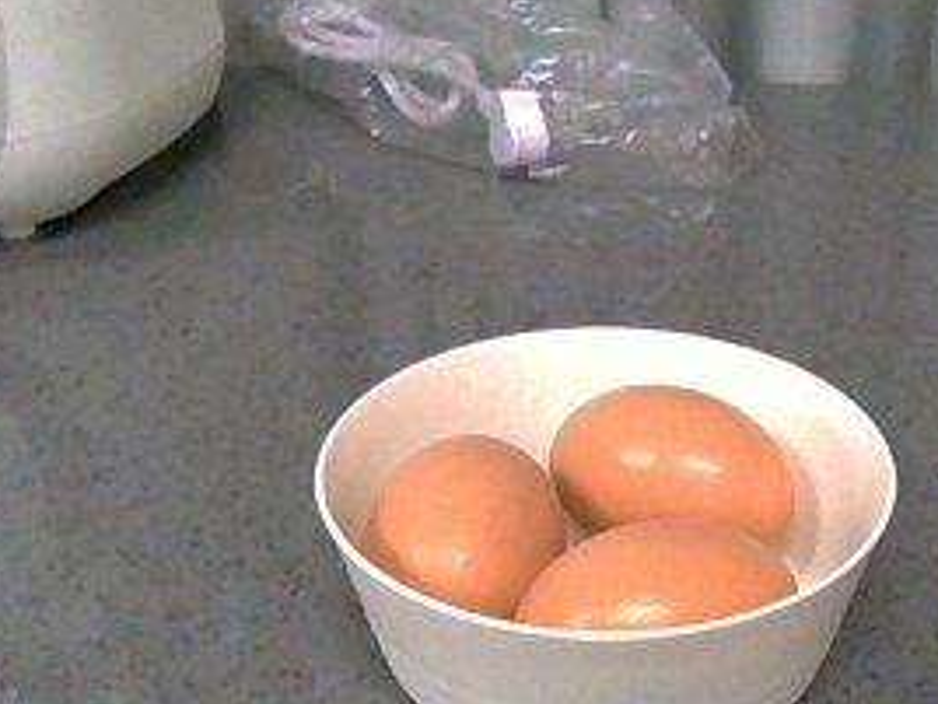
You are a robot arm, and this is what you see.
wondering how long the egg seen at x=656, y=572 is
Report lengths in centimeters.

4.7 cm

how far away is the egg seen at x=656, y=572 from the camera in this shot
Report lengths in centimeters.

25.6 cm

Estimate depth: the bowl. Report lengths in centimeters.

24.8 cm

